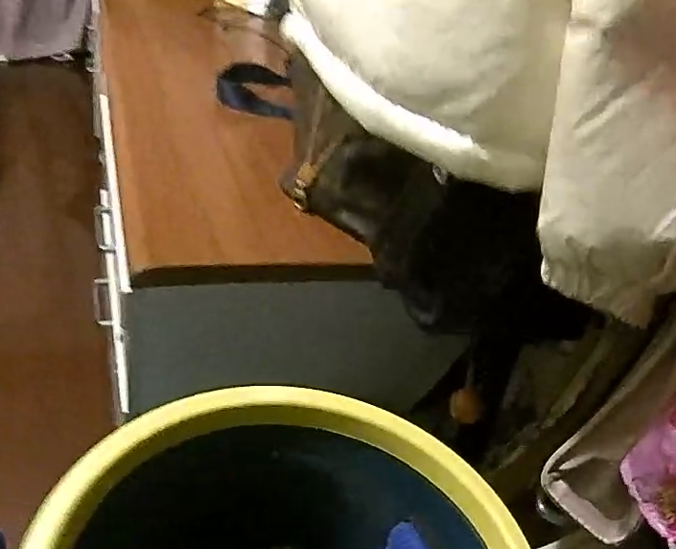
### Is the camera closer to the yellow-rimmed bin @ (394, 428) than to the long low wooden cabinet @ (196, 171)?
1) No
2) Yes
2) Yes

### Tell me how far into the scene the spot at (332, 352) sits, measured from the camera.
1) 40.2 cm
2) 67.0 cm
2) 67.0 cm

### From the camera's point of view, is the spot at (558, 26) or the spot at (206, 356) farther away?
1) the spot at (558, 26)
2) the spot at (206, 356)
2) the spot at (206, 356)

